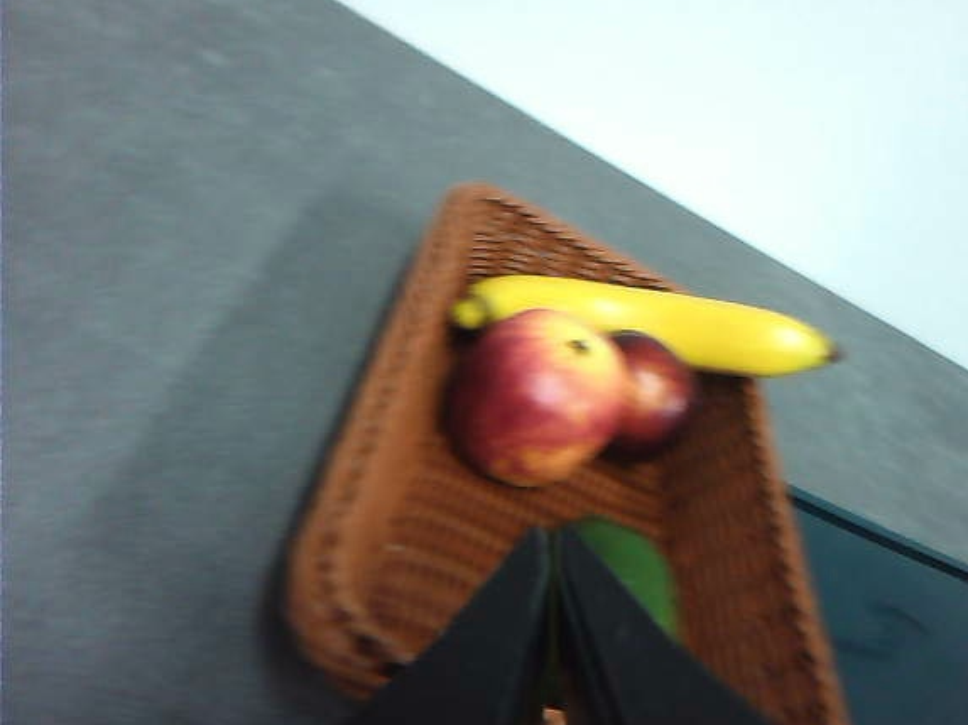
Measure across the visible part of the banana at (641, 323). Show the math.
Real span ≈ 19.2 cm
Endpoints: (466, 294), (838, 356)
Span in the image = √((838 − 466)² + (356 − 294)²) = 377 px
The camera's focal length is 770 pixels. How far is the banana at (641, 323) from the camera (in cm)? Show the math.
Distance = focal length × real span / span in the image = 770 × 19.2 / 377 = 39.2 cm
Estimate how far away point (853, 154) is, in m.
0.696
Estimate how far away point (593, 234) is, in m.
0.600
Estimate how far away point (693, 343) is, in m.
0.391
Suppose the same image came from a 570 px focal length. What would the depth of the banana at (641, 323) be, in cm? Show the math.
Distance = focal length × real span / span in the image = 570 × 19.2 / 377 = 29.0 cm
